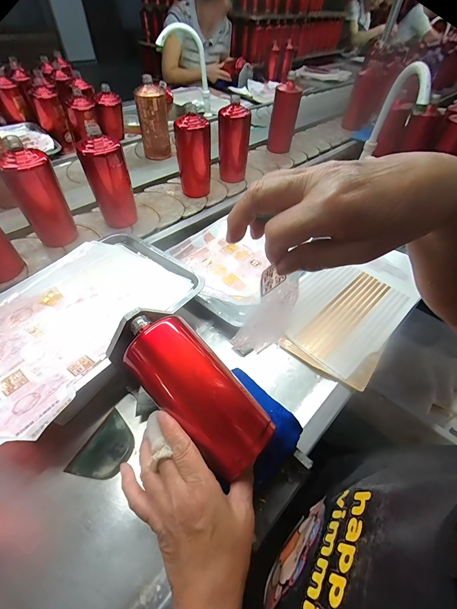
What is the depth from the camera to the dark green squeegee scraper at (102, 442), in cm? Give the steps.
Opposite edges: (116, 409), (65, 472)
Actual size parallel to the image plane ≈ 10.3 cm
Apparent size = √((116 - 65)² + (472 - 409)²) = 81 px
Focal length ≈ 270 px
Depth = focal length × actual size / apparent size = 270 × 10.3 / 81 = 34.3 cm
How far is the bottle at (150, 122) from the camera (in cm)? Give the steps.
Opposite edges: (147, 74), (156, 160)
Actual size parallel to the image plane ≈ 26.9 cm
Apparent size = √((156 - 147)² + (160 - 74)²) = 86 px
Depth = focal length × actual size / apparent size = 270 × 26.9 / 86 = 84.5 cm
